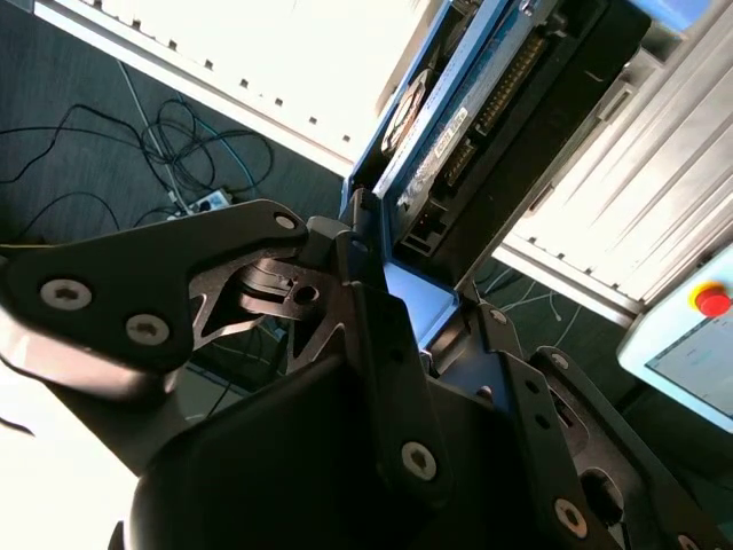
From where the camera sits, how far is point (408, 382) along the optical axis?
0.08 m

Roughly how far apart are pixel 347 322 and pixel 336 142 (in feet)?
1.40

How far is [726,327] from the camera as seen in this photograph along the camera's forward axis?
1.668ft

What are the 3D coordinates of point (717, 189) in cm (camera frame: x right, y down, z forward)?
(36.7, -8.6, 46.6)

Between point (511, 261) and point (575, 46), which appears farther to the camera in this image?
point (511, 261)

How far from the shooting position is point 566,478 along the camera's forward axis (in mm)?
79

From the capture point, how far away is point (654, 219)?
490mm

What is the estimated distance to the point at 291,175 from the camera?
1.40 meters

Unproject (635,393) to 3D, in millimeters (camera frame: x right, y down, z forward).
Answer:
(999, 447, 1660)

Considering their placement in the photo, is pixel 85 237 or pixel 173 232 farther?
pixel 85 237

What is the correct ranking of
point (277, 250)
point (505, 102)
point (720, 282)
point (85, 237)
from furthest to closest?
point (85, 237), point (720, 282), point (505, 102), point (277, 250)

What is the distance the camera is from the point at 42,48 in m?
1.29

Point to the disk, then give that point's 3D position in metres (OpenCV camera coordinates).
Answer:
(493, 103), at (0.035, -0.046, 0.122)

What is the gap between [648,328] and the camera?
0.52 meters

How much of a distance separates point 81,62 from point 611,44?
1571 millimetres

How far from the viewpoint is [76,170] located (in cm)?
146.0

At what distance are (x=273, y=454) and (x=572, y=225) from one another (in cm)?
51.0

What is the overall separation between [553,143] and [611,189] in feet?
1.36
